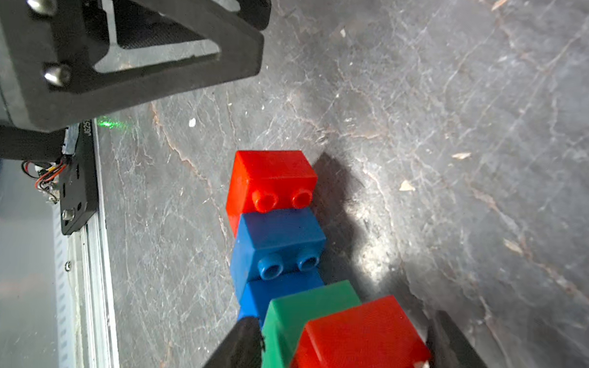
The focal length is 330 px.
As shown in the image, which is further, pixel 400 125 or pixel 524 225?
pixel 400 125

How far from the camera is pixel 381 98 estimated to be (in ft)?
0.453

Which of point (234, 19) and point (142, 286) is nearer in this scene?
point (234, 19)

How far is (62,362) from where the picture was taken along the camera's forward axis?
37.8cm

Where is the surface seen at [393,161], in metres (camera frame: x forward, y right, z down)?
(0.133, 0.042, -0.009)

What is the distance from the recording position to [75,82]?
0.120 meters

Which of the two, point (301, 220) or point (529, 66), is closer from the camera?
point (529, 66)

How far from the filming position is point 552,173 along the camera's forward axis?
94 mm

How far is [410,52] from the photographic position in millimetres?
129

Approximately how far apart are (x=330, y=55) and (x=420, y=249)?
96 millimetres

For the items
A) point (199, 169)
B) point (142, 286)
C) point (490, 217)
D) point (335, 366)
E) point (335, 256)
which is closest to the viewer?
point (335, 366)

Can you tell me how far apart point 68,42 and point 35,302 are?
45.2cm

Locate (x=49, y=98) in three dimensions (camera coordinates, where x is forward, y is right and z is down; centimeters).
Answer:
(11.6, -7.8, -2.6)

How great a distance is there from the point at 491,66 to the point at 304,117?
0.296 ft

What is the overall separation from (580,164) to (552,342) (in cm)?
5.2

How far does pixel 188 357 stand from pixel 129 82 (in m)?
0.172

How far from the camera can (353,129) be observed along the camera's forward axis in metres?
0.148

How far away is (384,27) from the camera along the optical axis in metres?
0.138

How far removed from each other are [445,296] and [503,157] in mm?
51

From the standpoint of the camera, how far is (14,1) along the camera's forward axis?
0.098 m

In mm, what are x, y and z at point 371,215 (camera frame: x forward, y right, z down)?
(140, 34, 13)

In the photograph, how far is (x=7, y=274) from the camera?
0.561 metres

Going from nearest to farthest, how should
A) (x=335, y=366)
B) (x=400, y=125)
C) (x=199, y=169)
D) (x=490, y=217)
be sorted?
(x=335, y=366), (x=490, y=217), (x=400, y=125), (x=199, y=169)
